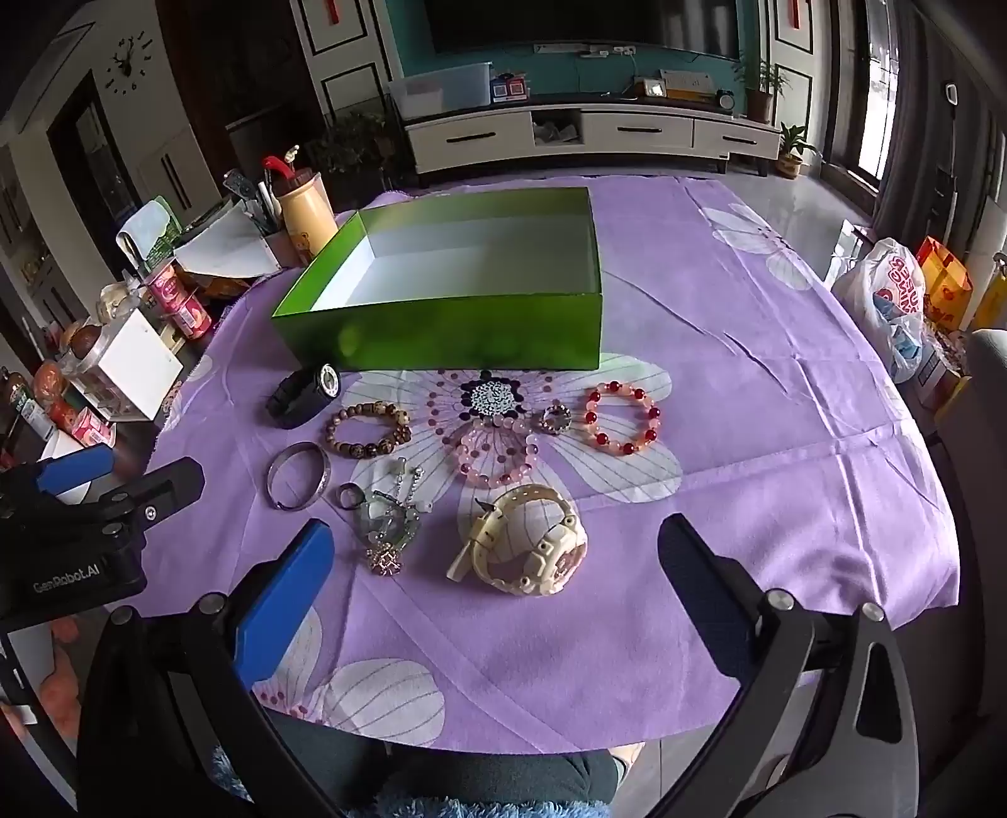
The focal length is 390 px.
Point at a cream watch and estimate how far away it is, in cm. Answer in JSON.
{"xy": [551, 564], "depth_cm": 17.8}
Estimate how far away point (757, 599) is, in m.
0.061
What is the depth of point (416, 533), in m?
0.236
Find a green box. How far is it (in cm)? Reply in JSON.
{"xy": [491, 279], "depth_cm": 38.8}
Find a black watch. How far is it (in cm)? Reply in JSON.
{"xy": [320, 390], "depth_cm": 29.5}
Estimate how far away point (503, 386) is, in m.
0.299
